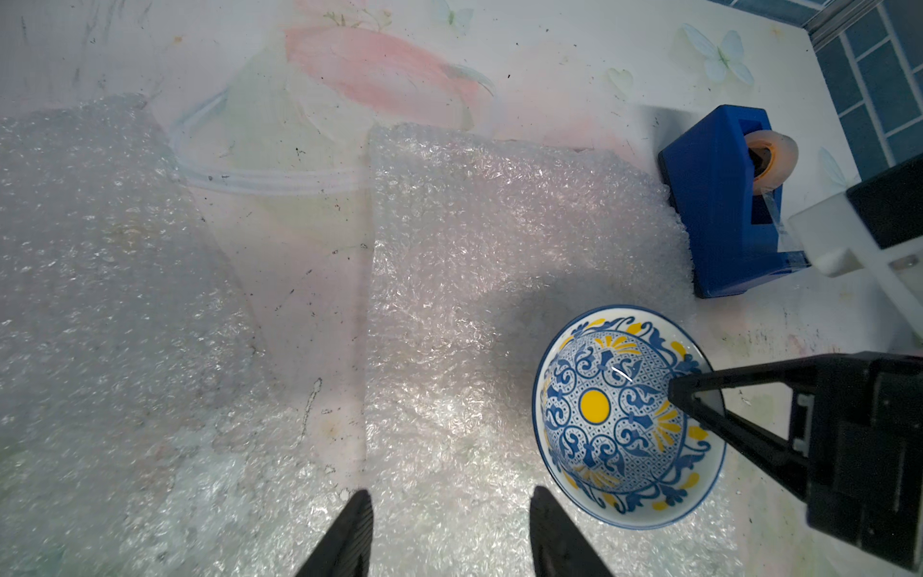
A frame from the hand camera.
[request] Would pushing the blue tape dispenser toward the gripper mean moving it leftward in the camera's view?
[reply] yes
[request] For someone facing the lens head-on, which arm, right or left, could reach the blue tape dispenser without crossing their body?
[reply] left
